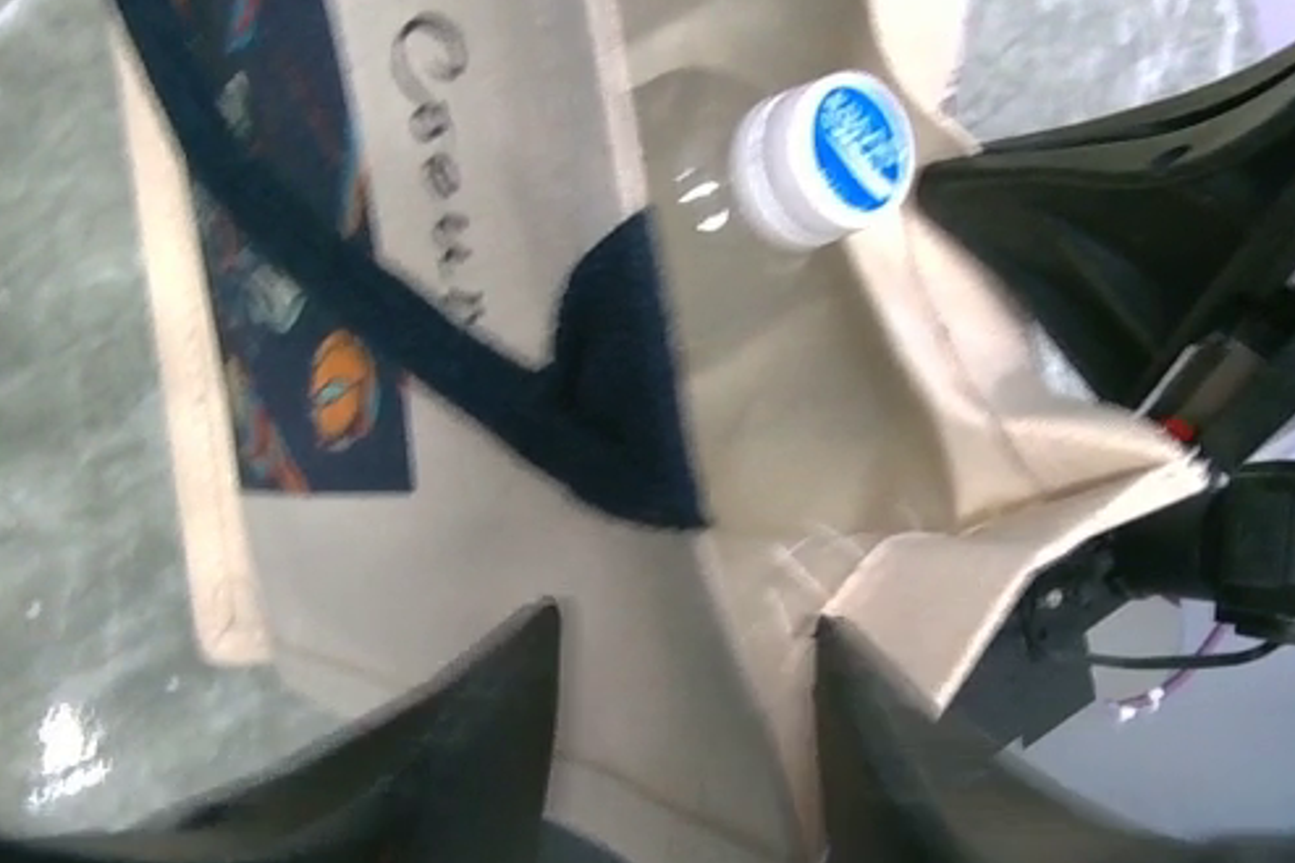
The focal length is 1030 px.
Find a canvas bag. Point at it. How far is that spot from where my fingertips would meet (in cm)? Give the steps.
Where the fingertips would meet: pixel (687, 632), depth ≈ 14.9 cm
Canvas bag: pixel (391, 64), depth ≈ 16.3 cm
Forward = object depth - fingertip depth = 16.3 - 14.9 = 1.4 cm
Right of the fingertips ≈ -4.8 cm
Down from the fingertips ≈ -8.9 cm
Straight-line distance = sqrt(forward^2 + right^2 + down^2) = sqrt(1.4^2 + (-4.8)^2 + (-8.9)^2) = 10.2 cm
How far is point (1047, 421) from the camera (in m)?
0.221
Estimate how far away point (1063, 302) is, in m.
0.247
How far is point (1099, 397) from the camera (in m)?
0.246
